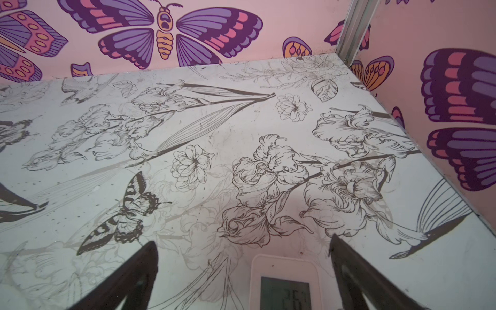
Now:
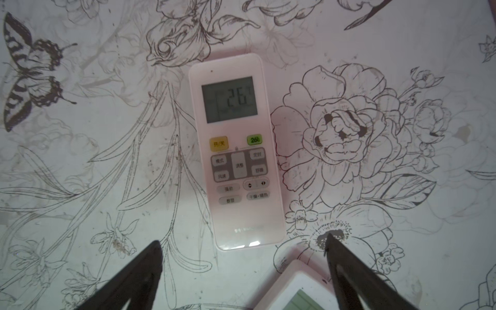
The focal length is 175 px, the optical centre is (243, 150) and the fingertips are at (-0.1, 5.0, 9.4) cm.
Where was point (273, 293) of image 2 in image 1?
out of view
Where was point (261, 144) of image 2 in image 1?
out of view
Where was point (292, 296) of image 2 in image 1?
out of view
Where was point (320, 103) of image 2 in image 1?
out of view
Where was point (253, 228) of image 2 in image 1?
out of view
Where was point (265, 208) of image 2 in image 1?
out of view
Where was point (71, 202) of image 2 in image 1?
out of view
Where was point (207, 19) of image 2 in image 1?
[271, 214]
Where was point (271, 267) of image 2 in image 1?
out of view
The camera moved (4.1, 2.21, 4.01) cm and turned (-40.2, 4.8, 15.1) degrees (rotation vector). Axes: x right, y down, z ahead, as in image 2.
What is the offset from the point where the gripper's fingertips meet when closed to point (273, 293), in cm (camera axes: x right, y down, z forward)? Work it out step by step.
Match in image 1: out of view, so can't triangulate
Depth ≈ 13.7 cm
Right of the camera ≈ 2.4 cm
Down from the camera ≈ 10.5 cm
From the fingertips = (right, down, depth) - fingertips = (2.4, 10.5, 13.7) - (-0.1, 5.0, 9.4) = (2.5, 5.5, 4.3) cm
Is that point where the fingertips would close? no
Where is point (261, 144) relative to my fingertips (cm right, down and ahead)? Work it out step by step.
Match in image 1: out of view, so can't triangulate
Depth ≈ 12.9 cm
Right of the camera = (x - centre x) * depth / focal length = (261 - 243) * 12.9 / 175 = 1.3 cm
Down from the camera = (y - centre y) * depth / focal length = (144 - 150) * 12.9 / 175 = -0.4 cm
From the fingertips = (right, down, depth) - fingertips = (1.3, -0.4, 12.9) - (-0.1, 5.0, 9.4) = (1.4, -5.4, 3.5) cm
Is that point where the fingertips would close? no
